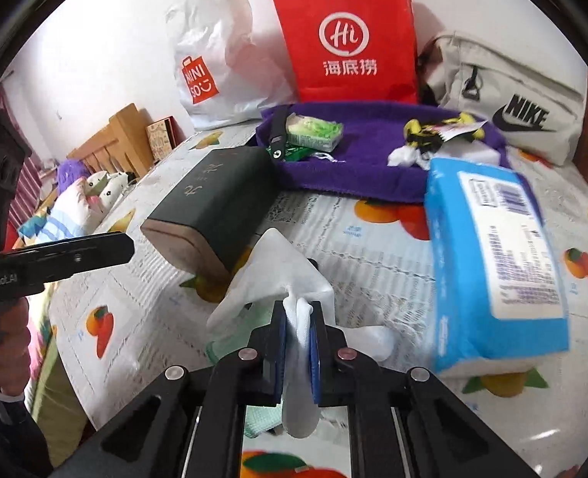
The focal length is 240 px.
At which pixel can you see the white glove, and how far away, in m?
(276, 278), 0.134 m

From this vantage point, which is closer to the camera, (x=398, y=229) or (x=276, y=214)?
(x=398, y=229)

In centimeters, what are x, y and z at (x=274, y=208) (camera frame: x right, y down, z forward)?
(-2.0, -3.3, 24.8)

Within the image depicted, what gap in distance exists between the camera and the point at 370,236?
0.643ft

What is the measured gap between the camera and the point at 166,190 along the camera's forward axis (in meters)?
0.334

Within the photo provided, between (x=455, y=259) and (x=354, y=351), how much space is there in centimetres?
7.7

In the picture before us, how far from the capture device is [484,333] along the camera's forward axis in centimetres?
7.5

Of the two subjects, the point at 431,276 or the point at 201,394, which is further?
the point at 431,276

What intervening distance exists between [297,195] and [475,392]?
242 mm

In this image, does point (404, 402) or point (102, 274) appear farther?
point (102, 274)

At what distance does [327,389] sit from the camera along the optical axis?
64 millimetres

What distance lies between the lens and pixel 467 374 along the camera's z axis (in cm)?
9.3

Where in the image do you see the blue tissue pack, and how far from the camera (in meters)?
[496,263], 0.092 meters

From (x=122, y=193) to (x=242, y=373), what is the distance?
1247 millimetres

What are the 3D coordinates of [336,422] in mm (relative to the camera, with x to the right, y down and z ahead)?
(25, 109, 108)

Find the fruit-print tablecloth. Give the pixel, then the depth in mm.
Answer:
(369, 248), 189 mm

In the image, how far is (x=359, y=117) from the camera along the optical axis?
33.5 centimetres

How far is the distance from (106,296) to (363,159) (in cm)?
35.4

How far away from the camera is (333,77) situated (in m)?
0.348

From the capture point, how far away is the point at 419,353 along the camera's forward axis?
124 millimetres
